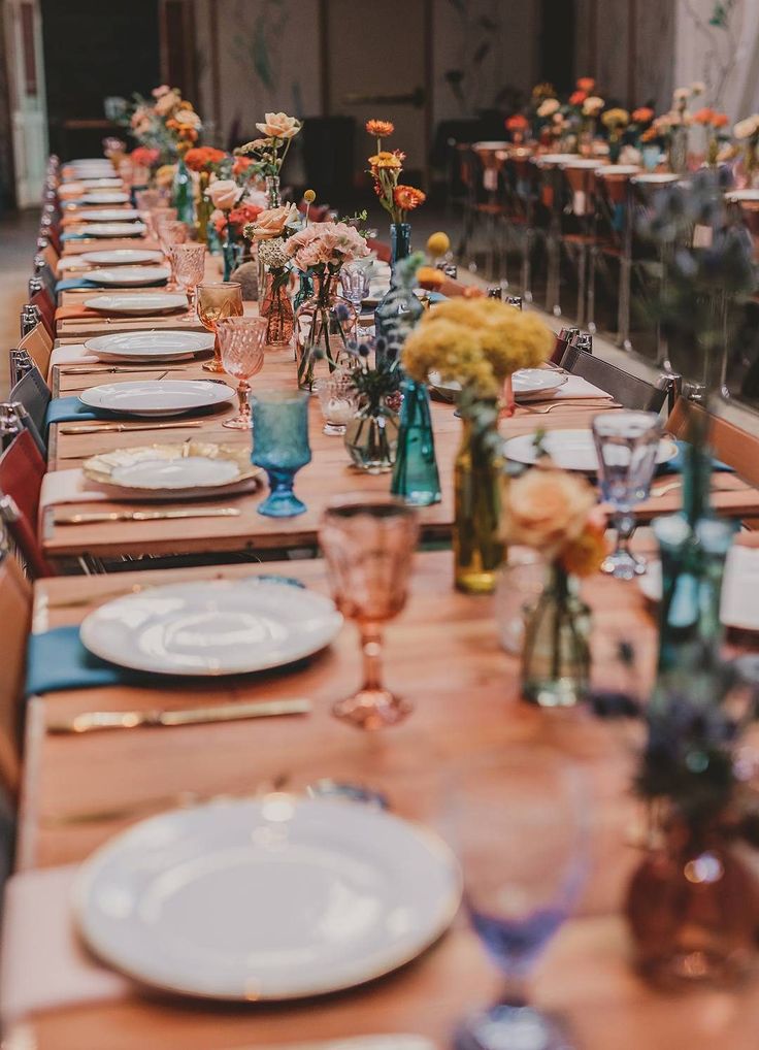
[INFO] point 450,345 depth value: 218 cm
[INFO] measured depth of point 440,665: 202 cm
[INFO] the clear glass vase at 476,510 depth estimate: 221 cm
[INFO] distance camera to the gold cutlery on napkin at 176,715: 192 cm
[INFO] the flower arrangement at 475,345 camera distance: 218 cm
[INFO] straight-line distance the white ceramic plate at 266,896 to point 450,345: 76 cm
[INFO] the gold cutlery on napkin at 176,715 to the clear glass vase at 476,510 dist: 44 cm
